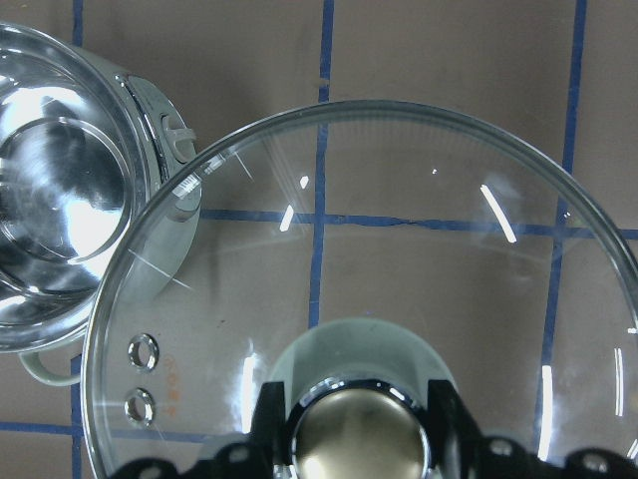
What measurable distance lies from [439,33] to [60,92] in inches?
13.45

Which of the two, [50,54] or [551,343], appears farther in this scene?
[551,343]

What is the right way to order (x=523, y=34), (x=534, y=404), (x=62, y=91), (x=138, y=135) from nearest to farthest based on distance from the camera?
(x=138, y=135) < (x=62, y=91) < (x=523, y=34) < (x=534, y=404)

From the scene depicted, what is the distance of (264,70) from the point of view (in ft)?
1.45

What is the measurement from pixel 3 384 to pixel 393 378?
0.51m

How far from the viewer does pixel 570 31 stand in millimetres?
429

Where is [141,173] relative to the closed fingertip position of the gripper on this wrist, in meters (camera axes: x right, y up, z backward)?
(-0.139, 0.105, -0.168)

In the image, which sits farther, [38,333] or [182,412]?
[182,412]

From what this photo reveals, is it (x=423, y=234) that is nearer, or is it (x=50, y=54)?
(x=50, y=54)

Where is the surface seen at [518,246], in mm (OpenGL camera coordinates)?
(192, -7, -450)

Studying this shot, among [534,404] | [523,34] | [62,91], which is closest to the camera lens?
[62,91]

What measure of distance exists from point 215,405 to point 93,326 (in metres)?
0.29

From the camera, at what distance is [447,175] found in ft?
1.46

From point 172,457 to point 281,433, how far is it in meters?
0.30

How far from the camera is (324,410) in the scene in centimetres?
13.6

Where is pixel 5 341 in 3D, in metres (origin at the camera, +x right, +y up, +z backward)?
(-0.234, -0.076, -0.342)

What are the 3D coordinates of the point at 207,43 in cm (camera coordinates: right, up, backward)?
(-10.8, 18.7, -44.3)

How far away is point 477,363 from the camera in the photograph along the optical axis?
1.512ft

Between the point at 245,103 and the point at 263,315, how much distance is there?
8.24 inches

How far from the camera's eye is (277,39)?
44.0 cm

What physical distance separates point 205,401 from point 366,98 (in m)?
0.34

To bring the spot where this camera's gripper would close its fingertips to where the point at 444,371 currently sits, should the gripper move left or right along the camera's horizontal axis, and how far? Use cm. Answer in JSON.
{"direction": "right", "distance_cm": 2.7}

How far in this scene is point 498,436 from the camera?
0.376ft

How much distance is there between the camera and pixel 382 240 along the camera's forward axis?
0.46 meters

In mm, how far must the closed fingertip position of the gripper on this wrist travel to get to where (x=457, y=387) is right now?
336

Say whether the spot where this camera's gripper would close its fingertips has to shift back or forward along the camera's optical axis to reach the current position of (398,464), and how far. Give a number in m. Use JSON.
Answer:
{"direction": "back", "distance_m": 0.025}

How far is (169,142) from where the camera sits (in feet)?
1.14
